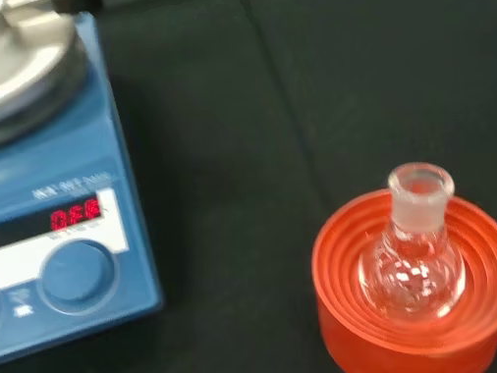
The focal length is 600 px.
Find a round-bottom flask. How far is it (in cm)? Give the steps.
Pixel: (413, 249)
Endpoints: (412, 164), (412, 322)
Span in the image = 322 - 164 = 158 px
True span ≈ 7.5 cm
Distance from the camera = focal length · true span / span in the image = 600 · 7.5 / 158 = 28.5 cm
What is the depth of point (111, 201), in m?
0.339
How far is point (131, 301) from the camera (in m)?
0.317
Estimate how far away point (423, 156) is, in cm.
39.4
